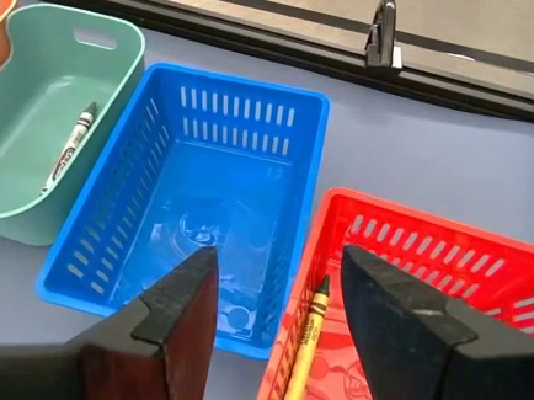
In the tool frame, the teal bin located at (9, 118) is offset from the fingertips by 17.5 cm left, 1.0 cm up and 18.1 cm forward.
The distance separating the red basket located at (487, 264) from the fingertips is 14.3 cm.
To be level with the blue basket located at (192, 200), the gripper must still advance 14.8 cm.
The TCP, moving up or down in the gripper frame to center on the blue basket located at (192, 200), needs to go 3.7 cm down.
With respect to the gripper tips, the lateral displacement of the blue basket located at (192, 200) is 4.6 cm left.
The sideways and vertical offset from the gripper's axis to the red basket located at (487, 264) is 11.0 cm right and 4.5 cm down.
